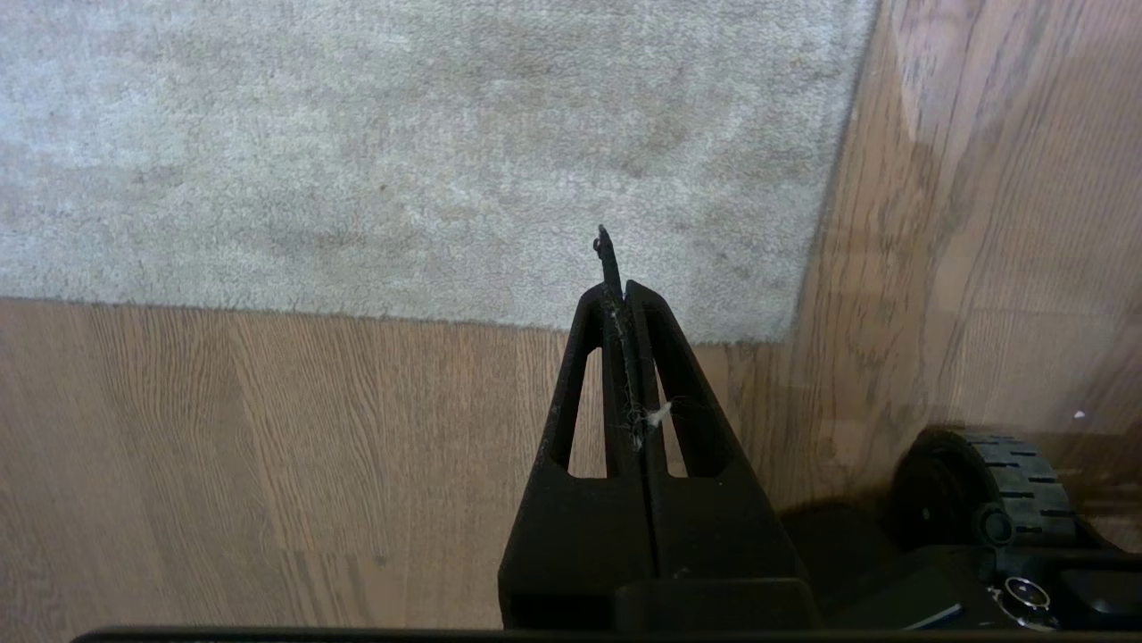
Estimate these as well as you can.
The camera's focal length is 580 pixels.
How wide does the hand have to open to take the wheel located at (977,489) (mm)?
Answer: 88mm
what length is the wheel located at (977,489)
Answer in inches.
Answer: 5.4in
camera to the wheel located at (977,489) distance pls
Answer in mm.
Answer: 439mm
